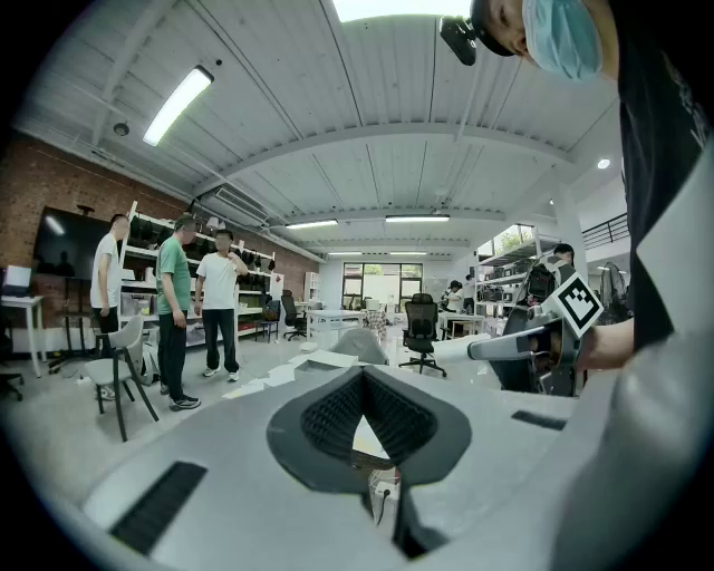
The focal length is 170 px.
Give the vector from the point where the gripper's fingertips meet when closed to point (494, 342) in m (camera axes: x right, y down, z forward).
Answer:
(0.165, 0.023, 0.064)

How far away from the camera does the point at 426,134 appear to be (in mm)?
1326

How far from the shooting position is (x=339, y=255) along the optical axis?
5476 millimetres

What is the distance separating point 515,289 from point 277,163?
13.844 feet

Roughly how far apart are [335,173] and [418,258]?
3.60 meters

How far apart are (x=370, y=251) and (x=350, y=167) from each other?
313.6 centimetres

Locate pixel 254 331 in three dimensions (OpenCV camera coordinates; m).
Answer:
(-2.350, 1.103, 3.394)

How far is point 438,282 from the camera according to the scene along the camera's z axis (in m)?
4.89

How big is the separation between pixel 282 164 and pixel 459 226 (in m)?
4.09

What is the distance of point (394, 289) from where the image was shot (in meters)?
5.05

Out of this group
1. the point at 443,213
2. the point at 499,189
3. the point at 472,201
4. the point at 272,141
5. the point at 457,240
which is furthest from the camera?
the point at 457,240

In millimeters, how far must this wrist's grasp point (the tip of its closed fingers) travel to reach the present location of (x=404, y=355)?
3240

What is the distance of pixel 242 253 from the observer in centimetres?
298.2

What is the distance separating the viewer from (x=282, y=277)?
435.9 cm

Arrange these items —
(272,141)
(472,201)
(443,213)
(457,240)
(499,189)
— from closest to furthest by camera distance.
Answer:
(272,141) → (499,189) → (472,201) → (443,213) → (457,240)

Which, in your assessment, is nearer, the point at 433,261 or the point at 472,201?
the point at 472,201

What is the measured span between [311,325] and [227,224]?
300.1 centimetres

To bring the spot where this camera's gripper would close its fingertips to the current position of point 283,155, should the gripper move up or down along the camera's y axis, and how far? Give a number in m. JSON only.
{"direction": "up", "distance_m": 1.631}

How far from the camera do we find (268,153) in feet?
5.72

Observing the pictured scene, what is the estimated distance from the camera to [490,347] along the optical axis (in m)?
0.18

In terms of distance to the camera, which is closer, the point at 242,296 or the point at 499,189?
the point at 499,189

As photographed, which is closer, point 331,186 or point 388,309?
point 331,186

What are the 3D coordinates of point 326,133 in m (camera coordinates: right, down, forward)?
(-0.379, -1.761, 1.570)

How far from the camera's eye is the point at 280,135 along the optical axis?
1.56 meters

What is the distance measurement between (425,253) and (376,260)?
1527 millimetres

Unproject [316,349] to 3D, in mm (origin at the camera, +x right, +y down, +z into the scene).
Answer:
(-539, 846, 2025)

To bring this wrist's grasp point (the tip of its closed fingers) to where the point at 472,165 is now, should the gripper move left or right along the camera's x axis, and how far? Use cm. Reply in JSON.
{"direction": "right", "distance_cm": 161.1}
